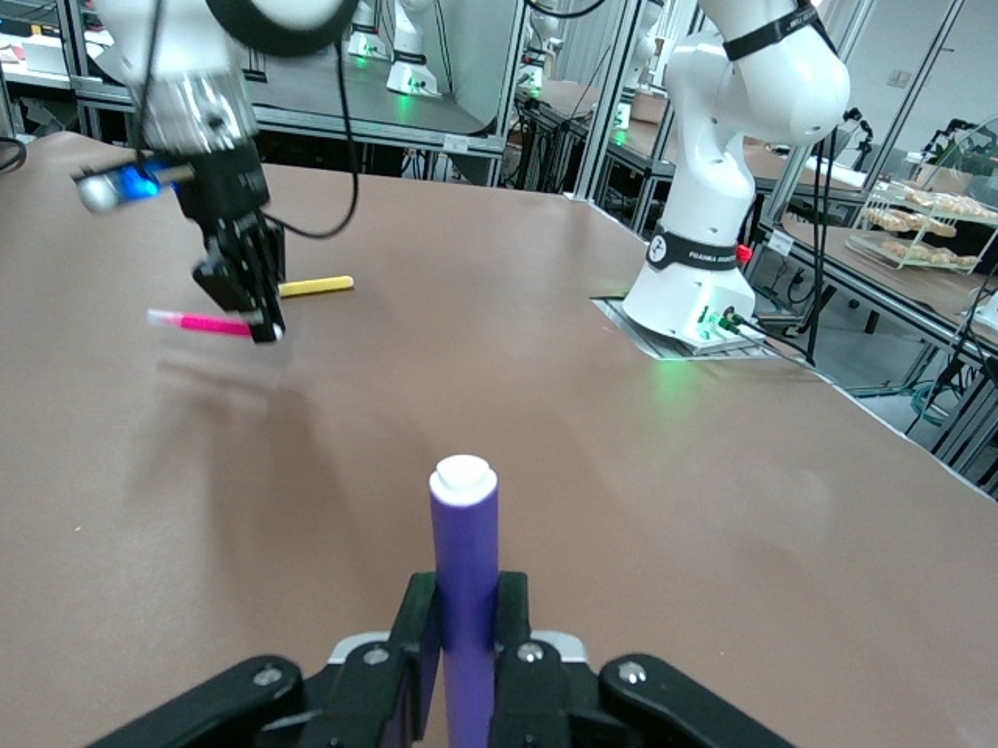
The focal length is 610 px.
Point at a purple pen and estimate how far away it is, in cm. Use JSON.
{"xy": [462, 483], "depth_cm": 13.1}
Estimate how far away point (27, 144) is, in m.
1.137
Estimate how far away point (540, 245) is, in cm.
119.5
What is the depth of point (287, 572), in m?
0.433
